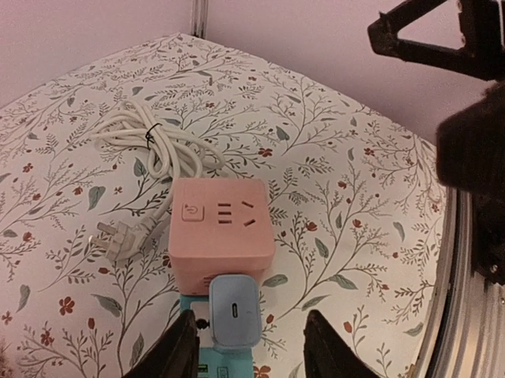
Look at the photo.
> Turn the image a quarter turn counterclockwise. Which of the teal power strip or the pink socket cube @ <222, 231> would then be further right?
The teal power strip
> If you scatter-plot the objects' pixel coordinates on matplotlib's default y-up axes without inverting them, which of the pink socket cube @ <222, 231> or the teal power strip is plotted higher?
The teal power strip
